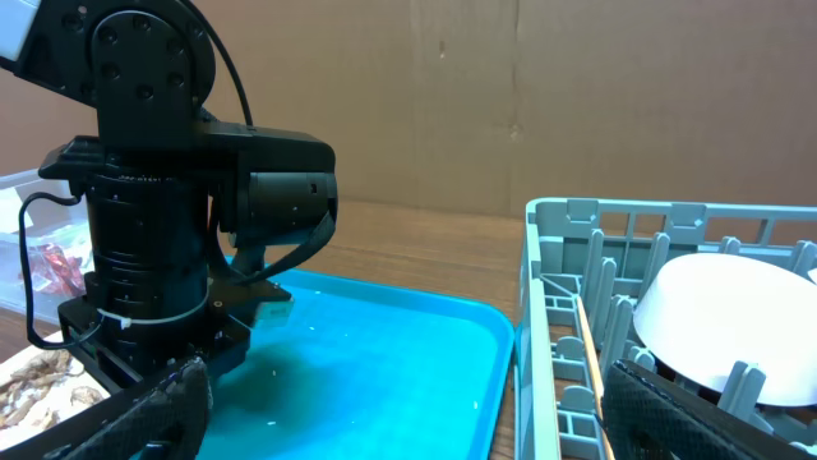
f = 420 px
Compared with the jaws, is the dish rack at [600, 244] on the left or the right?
Right.
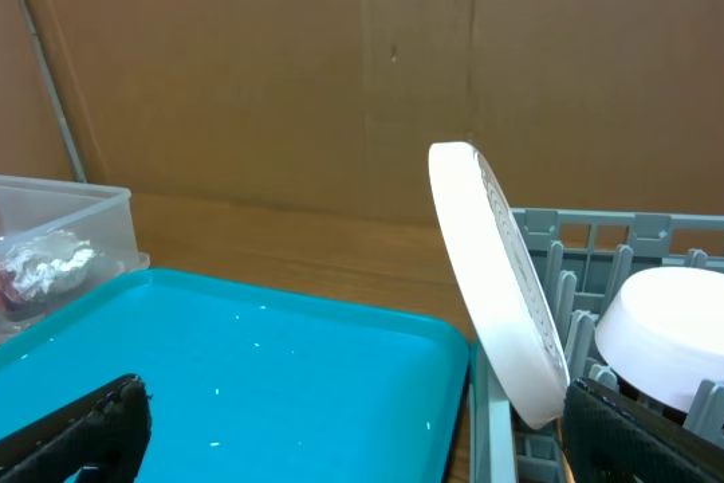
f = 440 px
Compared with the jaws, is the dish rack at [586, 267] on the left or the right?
Right.
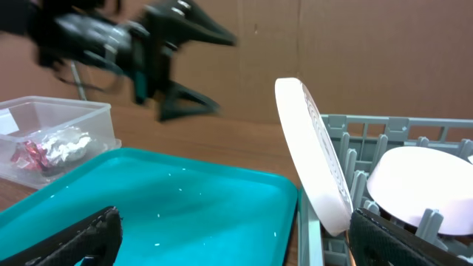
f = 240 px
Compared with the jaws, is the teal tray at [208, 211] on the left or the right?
Left.
